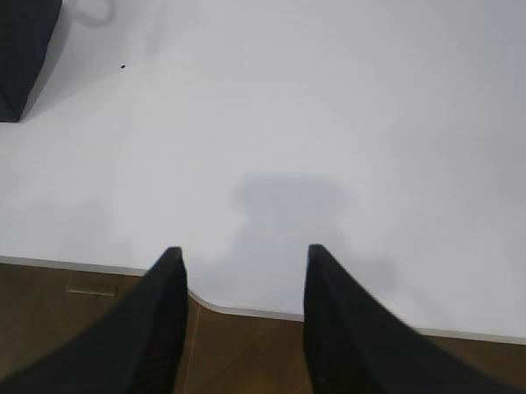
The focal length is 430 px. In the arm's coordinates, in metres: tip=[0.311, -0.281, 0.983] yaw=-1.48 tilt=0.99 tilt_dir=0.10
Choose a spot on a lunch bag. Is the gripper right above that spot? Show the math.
Lunch bag: pixel (8, 51)
Spot straight below the gripper: (242, 386)
Offset right in the image ≈ -0.227 m
Offset up in the image ≈ 0.302 m
Image right, in the arm's axes = (cos(yaw), sin(yaw)) = (cos(-1.48), sin(-1.48)) = (0.091, -0.996)
Image up, in the arm's axes = (-sin(yaw), cos(yaw)) = (0.996, 0.091)
Move = offset right × image right + offset up × image up = -0.227 × (0.091, -0.996) + 0.302 × (0.996, 0.091) = (0.280, 0.254) m
Goal = tip + move = (0.311, -0.281) + (0.280, 0.254) = (0.591, -0.027) m
Length of the move = √(0.280² + 0.254²) = 0.378 m
Lined up (within 0.02 m)? 0.378 ≥ 0.02, so no
